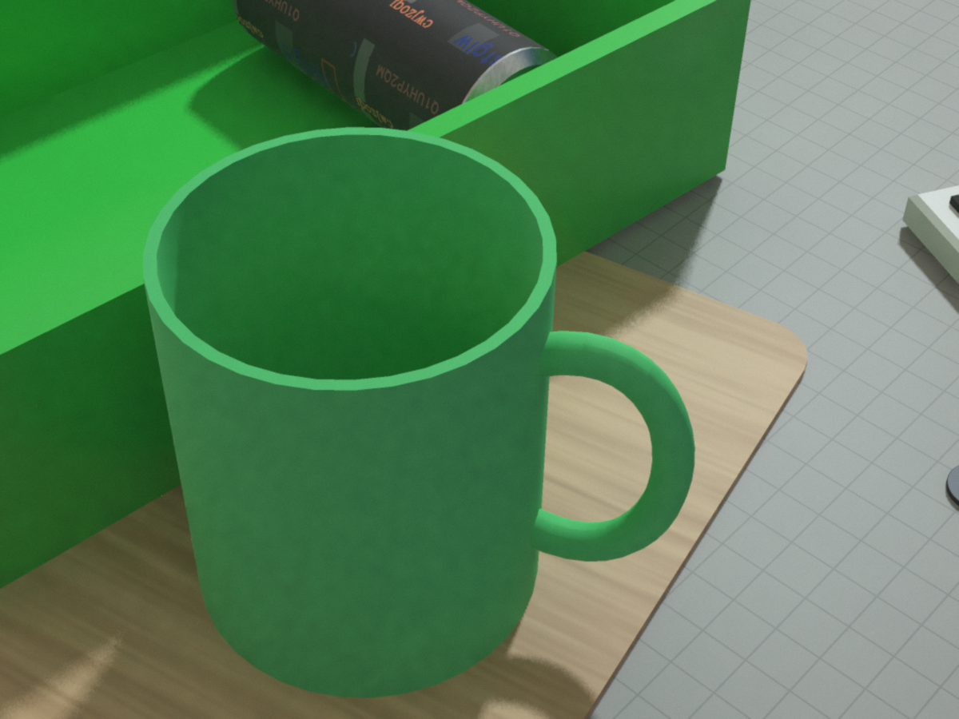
Q: depth check: the spot at [389, 113] vs the spot at [332, 519], which is farther
A: spot at [389, 113]
Q: depth check: the spot at [434, 536] vs the spot at [752, 86], which is farther
A: spot at [752, 86]
Q: depth check: the spot at [744, 64] vs the mug seen at [387, 473], which is farther
A: spot at [744, 64]
